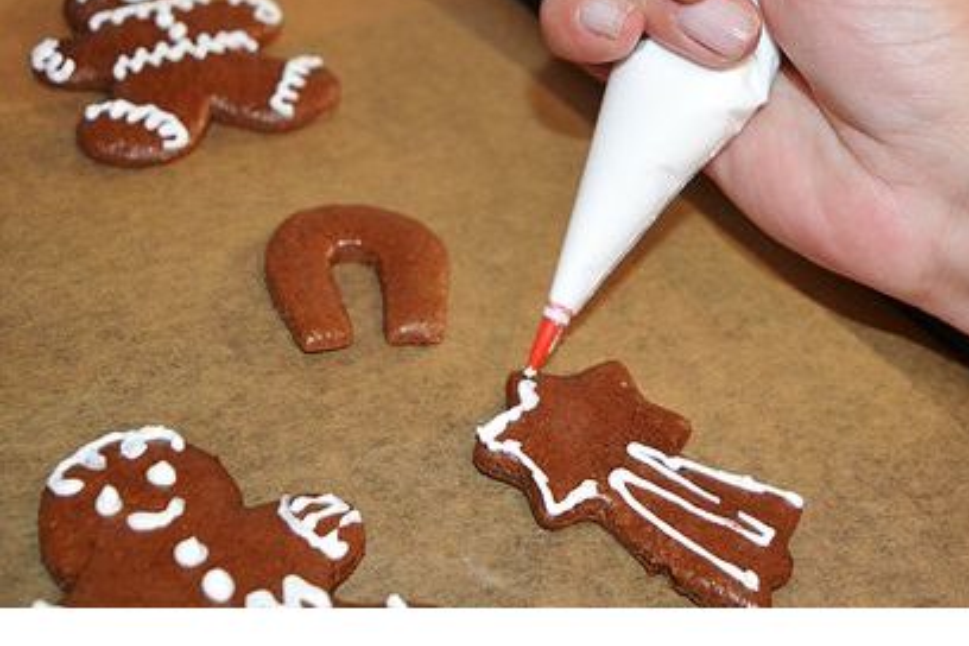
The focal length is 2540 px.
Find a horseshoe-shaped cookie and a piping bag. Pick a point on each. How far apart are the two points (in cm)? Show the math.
Horseshoe-shaped cookie: at (357, 245), depth ≈ 55.7 cm
Piping bag: at (685, 91), depth ≈ 52.2 cm
Offset across the image ≈ 7.9 cm
Depth offset = 55.7 - 52.2 = 3.5 cm
Total distance = √(offset across the image² + depth offset²) = √(7.9² + 3.5²) = 8.6 cm
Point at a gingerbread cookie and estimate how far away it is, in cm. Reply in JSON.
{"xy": [186, 533], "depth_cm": 48.5}
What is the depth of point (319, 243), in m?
0.554
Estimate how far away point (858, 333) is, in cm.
55.6
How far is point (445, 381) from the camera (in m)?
0.532
